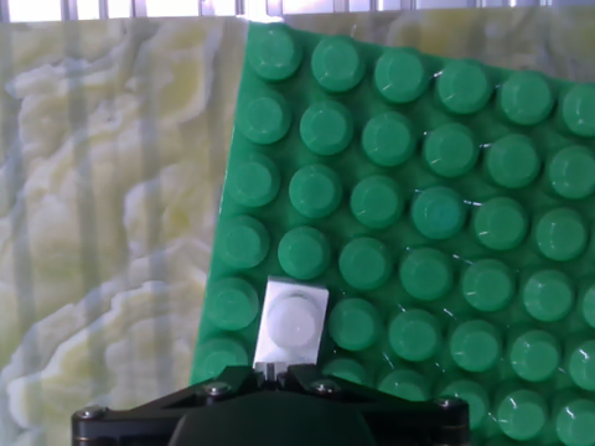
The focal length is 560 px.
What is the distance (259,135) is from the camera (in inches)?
10.69

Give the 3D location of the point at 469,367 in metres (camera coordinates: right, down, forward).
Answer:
(0.088, 0.074, 0.291)

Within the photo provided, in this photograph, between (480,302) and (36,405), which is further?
(36,405)

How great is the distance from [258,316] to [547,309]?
0.483 ft

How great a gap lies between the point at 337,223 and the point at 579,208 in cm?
12.4

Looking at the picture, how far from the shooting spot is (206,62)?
330mm

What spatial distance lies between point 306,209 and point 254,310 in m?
0.06

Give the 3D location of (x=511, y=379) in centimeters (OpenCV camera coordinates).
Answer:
(11.2, 8.2, 29.9)

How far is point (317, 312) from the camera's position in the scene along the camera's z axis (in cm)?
26.9

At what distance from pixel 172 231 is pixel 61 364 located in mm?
107

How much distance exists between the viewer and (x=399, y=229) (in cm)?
28.6

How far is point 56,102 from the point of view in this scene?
0.33m

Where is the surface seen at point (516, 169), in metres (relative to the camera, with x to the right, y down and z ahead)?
(0.108, -0.027, 0.281)

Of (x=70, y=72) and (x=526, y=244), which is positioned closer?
(x=526, y=244)

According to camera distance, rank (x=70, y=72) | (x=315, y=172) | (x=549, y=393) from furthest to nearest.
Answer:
(x=70, y=72)
(x=549, y=393)
(x=315, y=172)

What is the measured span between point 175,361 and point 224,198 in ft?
0.40

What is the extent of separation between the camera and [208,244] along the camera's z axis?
13.38 inches

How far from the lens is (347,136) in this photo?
27.5cm

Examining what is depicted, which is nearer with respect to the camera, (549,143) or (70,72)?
(549,143)

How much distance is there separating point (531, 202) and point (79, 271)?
0.26m

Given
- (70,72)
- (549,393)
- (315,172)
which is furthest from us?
(70,72)

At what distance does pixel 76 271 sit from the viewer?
336 mm

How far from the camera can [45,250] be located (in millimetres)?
334
